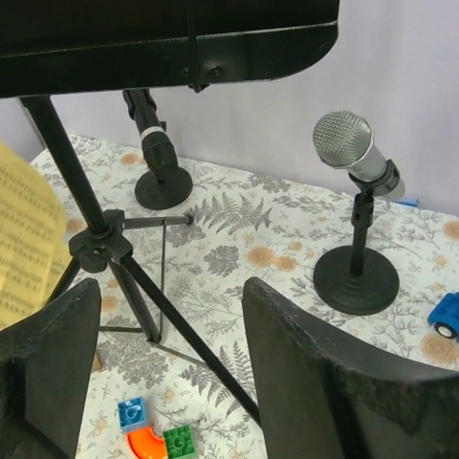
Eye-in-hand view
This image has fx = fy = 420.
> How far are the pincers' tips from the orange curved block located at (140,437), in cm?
41.5
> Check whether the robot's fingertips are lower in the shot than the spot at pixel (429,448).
No.
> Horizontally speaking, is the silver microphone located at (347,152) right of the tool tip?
Yes.
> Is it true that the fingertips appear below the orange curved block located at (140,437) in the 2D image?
No.
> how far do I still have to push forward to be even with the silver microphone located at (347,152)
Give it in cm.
19.8
